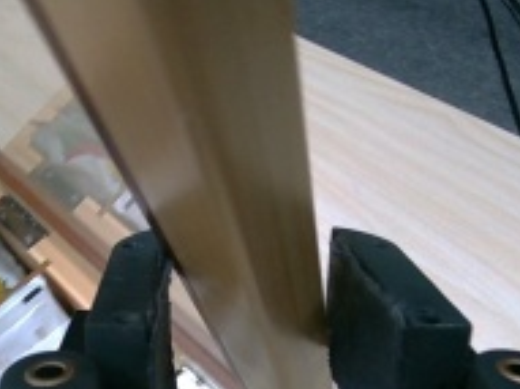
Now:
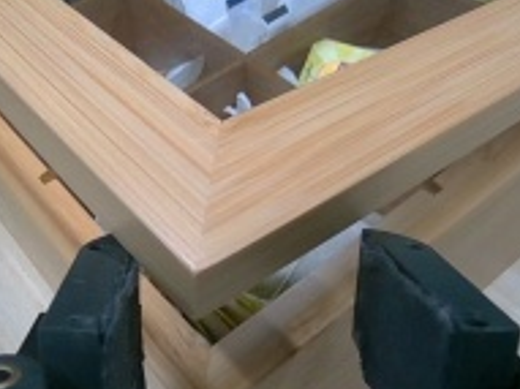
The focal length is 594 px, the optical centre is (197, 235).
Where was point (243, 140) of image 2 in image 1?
out of view
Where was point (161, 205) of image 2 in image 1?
out of view
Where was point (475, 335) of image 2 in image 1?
on the gripper
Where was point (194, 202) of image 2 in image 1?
out of view
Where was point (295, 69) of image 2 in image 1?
out of view
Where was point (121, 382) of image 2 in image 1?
on the gripper
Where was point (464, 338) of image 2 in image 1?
on the gripper
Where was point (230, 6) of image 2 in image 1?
out of view
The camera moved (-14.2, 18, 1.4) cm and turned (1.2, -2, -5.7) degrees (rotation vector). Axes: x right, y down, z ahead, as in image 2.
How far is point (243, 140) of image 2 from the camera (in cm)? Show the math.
In image 1: out of view, so can't triangulate
Depth by eye ≈ 9.4 cm
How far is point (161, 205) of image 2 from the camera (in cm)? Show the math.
In image 1: out of view, so can't triangulate
Depth by eye ≈ 8.5 cm
